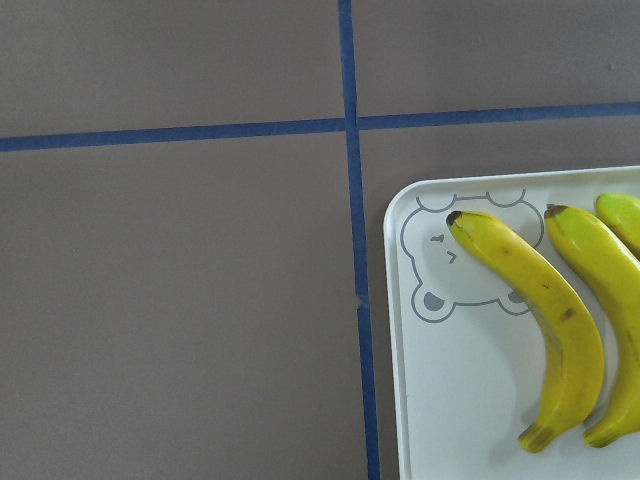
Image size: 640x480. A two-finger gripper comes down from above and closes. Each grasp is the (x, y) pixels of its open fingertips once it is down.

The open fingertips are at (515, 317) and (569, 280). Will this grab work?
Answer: Yes

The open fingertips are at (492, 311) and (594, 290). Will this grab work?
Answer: No

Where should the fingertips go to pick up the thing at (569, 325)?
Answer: [[517, 322], [582, 297]]

